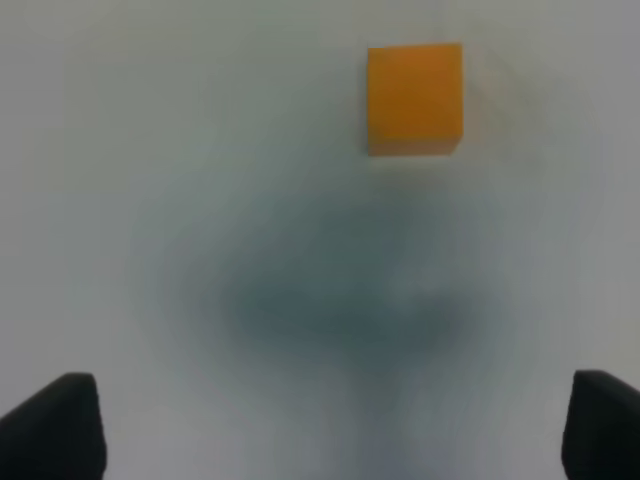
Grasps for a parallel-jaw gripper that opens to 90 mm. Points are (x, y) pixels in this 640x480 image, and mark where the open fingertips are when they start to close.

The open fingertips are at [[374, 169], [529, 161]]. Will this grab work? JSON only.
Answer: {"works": false, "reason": "slips"}

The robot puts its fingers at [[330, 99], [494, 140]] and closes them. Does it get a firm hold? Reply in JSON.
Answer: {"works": true}

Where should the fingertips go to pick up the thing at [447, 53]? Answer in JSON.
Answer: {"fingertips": [[346, 110], [473, 105]]}

